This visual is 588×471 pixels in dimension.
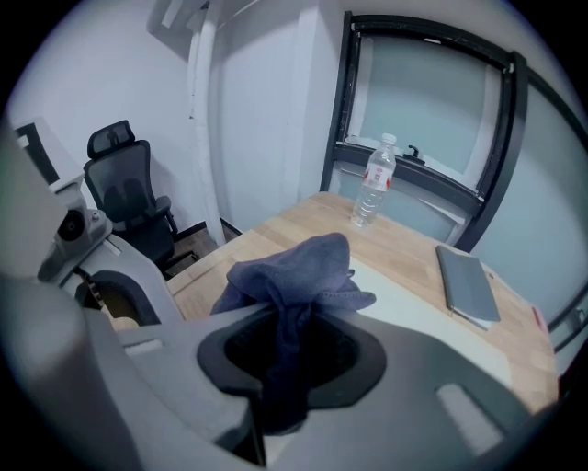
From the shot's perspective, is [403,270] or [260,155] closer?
[403,270]

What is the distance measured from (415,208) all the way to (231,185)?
1.310m

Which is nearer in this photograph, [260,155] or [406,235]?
[406,235]

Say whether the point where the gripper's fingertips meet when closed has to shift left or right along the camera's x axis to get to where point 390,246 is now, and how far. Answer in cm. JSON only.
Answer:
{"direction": "right", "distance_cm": 24.0}

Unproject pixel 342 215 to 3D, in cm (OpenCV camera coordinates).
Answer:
(13.8, -5.6, 38.8)

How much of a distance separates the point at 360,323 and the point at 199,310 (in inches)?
7.59

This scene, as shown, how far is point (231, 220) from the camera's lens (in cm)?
134.6

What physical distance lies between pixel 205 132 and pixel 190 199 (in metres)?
0.686

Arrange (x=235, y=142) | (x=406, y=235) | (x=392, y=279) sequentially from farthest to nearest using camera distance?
(x=235, y=142)
(x=406, y=235)
(x=392, y=279)

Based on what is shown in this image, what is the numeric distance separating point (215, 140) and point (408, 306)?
4.691 feet

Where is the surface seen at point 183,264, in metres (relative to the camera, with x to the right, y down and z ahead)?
(-0.926, 0.246, 0.965)

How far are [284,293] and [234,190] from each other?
3.830ft

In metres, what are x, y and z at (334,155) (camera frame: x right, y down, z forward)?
(0.243, -0.474, 0.751)

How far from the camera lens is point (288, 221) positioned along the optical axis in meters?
0.341

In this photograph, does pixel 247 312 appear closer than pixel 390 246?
Yes

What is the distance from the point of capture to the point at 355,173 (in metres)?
0.769

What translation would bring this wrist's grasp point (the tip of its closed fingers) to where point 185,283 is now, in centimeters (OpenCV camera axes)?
(-16.4, 2.3, 7.2)

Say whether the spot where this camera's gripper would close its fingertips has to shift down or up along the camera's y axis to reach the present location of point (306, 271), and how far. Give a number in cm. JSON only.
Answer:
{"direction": "up", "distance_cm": 2.6}

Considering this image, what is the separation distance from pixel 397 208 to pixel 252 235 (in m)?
0.832

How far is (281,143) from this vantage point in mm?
608

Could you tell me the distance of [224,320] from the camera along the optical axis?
0.209 ft

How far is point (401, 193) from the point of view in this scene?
0.660 metres

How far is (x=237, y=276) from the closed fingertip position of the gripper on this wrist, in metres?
0.046

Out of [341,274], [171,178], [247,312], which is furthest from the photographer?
[171,178]

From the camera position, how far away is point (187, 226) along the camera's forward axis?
121.2cm

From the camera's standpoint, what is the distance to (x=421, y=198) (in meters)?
0.591

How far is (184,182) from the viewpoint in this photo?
101.0cm
